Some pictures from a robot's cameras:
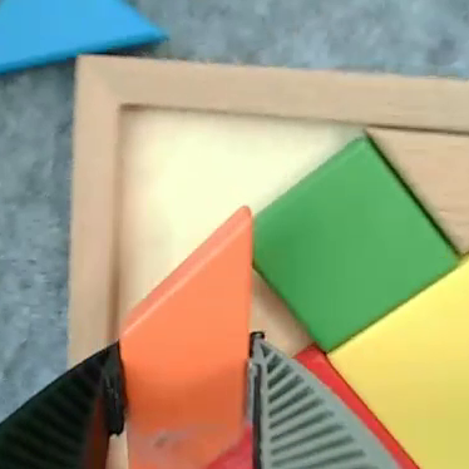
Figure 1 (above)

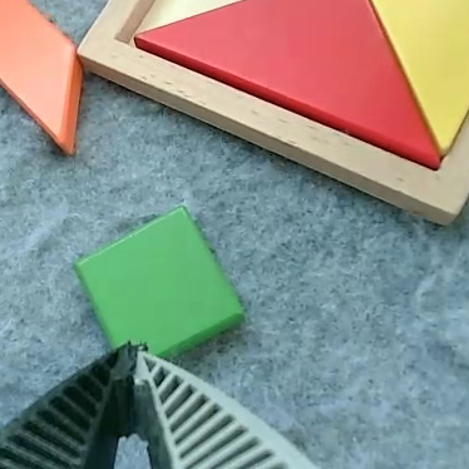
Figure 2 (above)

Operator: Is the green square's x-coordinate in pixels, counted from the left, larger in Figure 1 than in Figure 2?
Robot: yes
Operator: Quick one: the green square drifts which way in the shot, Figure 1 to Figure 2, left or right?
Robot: left
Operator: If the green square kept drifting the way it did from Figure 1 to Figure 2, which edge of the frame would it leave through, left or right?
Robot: left
